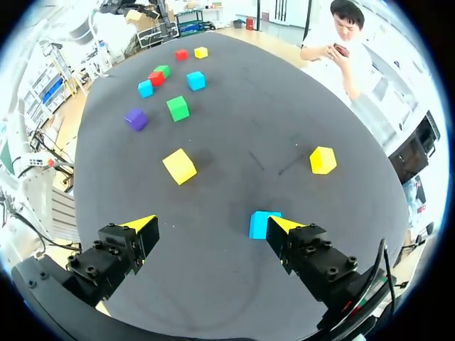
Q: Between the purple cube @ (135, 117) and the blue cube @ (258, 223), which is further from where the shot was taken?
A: My answer is the purple cube.
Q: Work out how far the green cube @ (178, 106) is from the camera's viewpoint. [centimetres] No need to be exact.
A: It's 23 cm away.
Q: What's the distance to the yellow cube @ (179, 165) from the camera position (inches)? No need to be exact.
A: It's about 7 in away.
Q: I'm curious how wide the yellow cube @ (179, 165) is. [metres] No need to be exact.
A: Approximately 0.03 m.
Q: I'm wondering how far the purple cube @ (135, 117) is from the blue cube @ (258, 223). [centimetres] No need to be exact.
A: They're about 26 cm apart.
